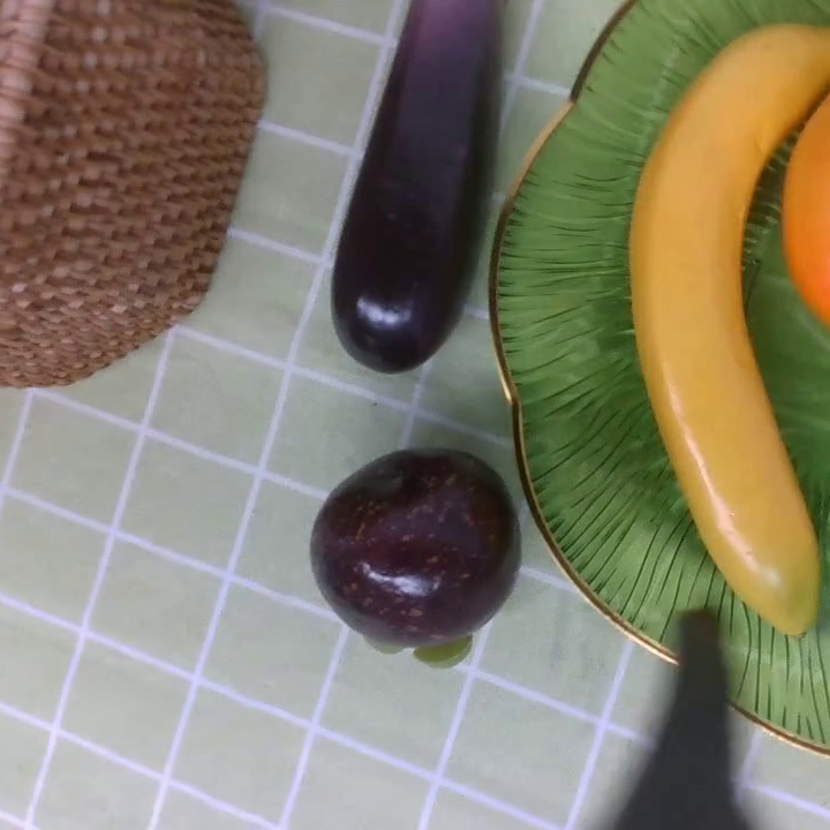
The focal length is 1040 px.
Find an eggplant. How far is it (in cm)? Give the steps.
Location: (416, 205)
Edge pixels: (360, 168), (487, 195)
Size in the image = √((487 − 360)² + (195 − 168)²) = 130 px
Physical size ≈ 4.1 cm
Depth = focal length × physical size ÷ size in the image = 1040 × 4.1 ÷ 130 = 32.8 cm
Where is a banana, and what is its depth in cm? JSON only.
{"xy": [755, 93], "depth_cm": 30.4}
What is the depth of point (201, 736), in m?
0.393
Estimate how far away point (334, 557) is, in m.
0.312
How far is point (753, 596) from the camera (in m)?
0.310
